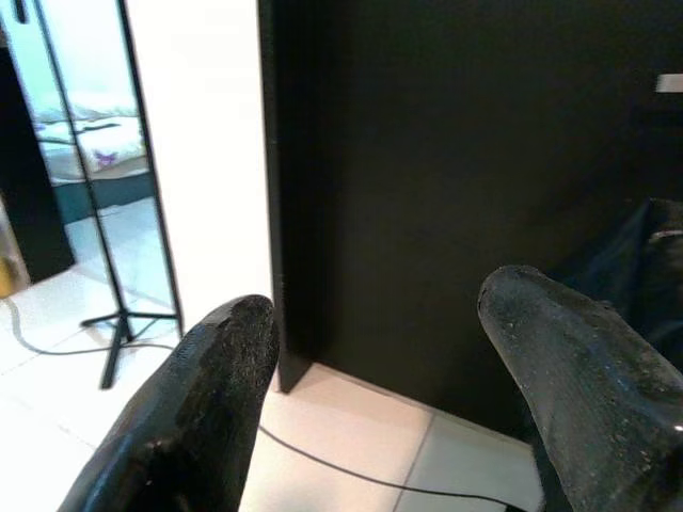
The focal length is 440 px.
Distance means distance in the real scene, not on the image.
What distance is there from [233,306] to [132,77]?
1.04 meters

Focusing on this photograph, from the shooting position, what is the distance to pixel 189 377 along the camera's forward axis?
0.216 feet

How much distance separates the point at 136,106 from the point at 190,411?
1090mm

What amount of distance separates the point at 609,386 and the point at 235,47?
92.1cm

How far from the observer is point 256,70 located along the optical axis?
2.715 feet

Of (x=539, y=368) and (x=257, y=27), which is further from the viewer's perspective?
(x=257, y=27)

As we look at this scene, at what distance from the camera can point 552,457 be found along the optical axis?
7.5cm

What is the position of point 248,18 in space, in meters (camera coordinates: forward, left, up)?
(0.797, 0.189, 0.441)

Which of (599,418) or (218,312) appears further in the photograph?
(218,312)

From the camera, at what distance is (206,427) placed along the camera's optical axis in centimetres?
6.2

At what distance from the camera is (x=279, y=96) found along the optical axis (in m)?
0.83

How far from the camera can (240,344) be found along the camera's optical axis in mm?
79

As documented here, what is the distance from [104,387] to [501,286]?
1336 mm

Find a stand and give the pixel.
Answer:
[117,320]

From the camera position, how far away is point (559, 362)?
73mm

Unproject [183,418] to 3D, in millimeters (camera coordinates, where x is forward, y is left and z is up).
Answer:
(60, 23, -23)

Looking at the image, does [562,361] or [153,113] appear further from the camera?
[153,113]

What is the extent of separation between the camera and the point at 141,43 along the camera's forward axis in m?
0.91
